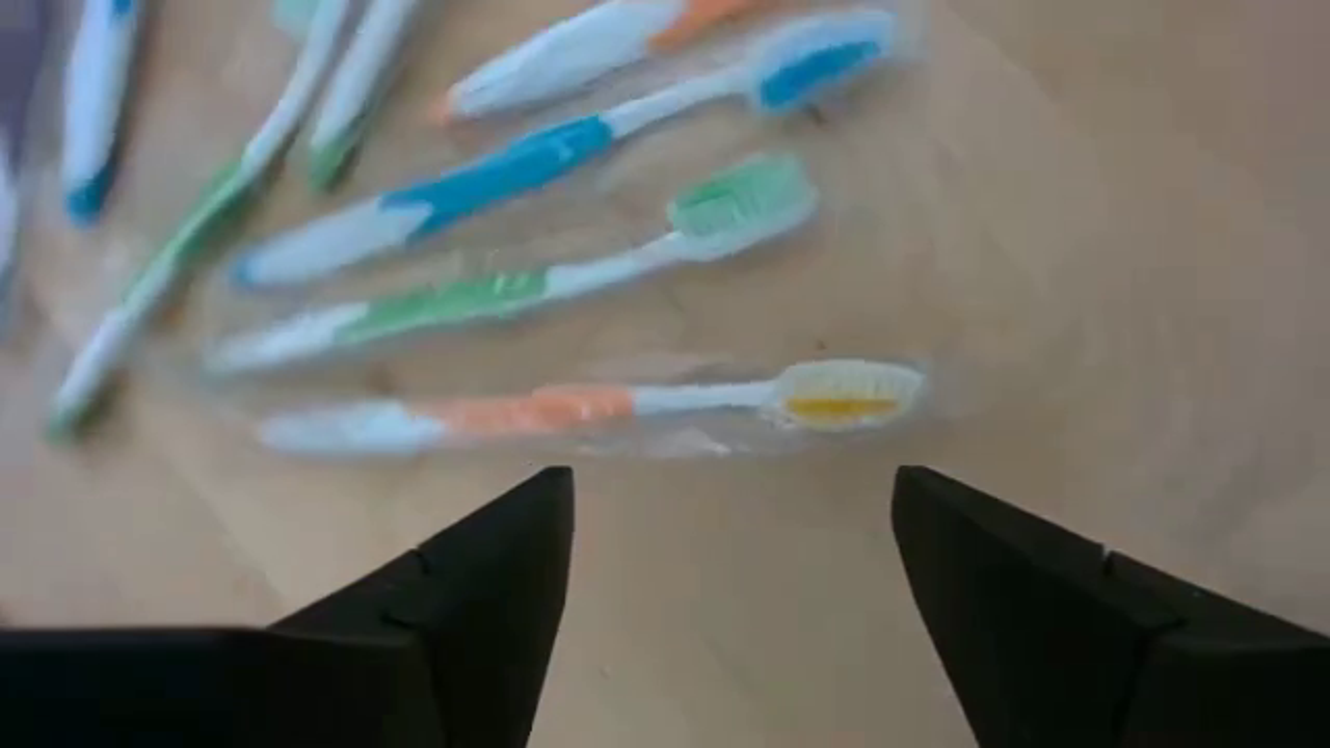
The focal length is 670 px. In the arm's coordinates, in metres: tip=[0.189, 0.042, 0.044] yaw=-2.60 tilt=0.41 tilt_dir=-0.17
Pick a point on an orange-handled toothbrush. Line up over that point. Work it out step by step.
Orange-handled toothbrush: at (605, 408)
Going straight down, the gripper lands at: (782, 435)
Error right in the picture ≈ -0.045 m
Error up in the picture ≈ 0.005 m
Picture right, in the arm's axes = (cos(yaw), sin(yaw)) = (cos(-2.60), sin(-2.60)) = (-0.857, -0.516)
Picture up, in the arm's axes = (-sin(yaw), cos(yaw)) = (0.516, -0.857)
Move = error right × picture right + error up × picture up = -0.045 × (-0.857, -0.516) + 0.005 × (0.516, -0.857) = (0.041, 0.019) m
Target = tip + move = (0.189, 0.042) + (0.041, 0.019) = (0.230, 0.061) m
Length of the move = √(0.041² + 0.019²) = 0.045 m
Lined up to begin with (within 0.02 m)? 0.045 ≥ 0.02, so no
